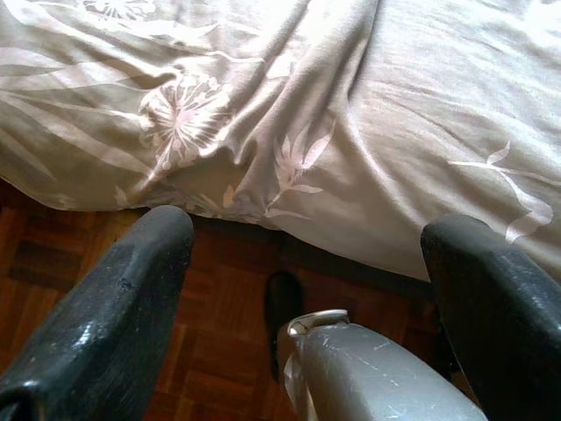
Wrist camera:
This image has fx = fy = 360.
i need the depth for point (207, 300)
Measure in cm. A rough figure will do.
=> 70
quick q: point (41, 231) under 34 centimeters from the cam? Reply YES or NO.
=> NO.
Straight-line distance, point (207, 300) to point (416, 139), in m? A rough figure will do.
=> 0.55
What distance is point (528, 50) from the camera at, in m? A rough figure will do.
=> 0.28
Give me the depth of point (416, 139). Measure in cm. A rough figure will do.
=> 27
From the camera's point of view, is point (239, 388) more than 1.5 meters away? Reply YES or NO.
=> NO.
